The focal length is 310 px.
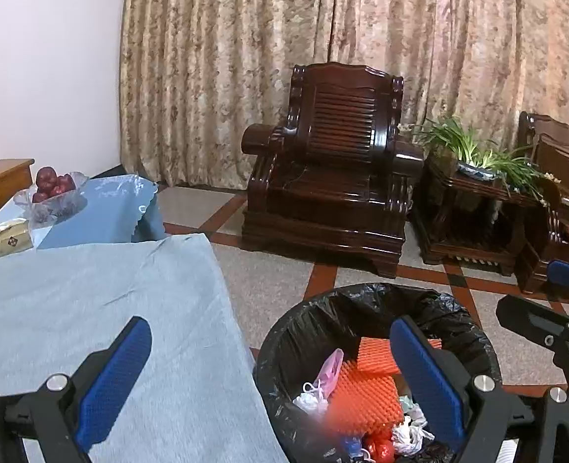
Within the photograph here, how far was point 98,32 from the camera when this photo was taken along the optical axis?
1.728m

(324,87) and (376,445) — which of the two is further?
(324,87)

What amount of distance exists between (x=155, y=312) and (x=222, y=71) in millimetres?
2076

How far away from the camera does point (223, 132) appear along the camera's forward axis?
2.231 metres

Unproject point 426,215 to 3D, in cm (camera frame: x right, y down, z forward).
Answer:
(85.1, -9.9, 169.2)

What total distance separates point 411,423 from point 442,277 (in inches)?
49.08

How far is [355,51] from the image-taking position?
1.703 meters

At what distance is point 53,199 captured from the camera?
679 millimetres

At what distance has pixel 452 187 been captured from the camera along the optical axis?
4.504 feet

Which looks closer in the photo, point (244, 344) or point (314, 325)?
point (244, 344)

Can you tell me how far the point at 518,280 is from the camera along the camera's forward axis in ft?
4.609

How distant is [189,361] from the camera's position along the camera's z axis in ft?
1.222

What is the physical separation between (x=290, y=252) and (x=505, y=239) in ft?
4.496

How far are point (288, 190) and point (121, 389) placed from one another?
1357 mm

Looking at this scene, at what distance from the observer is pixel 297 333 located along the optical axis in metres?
0.432

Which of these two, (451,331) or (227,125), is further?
(227,125)

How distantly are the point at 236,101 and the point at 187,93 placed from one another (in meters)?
0.414

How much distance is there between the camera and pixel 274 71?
1.923 metres

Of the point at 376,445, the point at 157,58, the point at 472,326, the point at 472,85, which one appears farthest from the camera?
the point at 157,58

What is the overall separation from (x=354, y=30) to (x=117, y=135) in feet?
6.994

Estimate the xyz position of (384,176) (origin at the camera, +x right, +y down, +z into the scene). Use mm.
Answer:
(518, -287, 1510)

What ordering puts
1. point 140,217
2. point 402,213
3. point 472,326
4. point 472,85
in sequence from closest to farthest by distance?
1. point 472,326
2. point 140,217
3. point 402,213
4. point 472,85

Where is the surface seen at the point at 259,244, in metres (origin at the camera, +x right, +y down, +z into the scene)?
(-0.130, 0.065, 1.568)
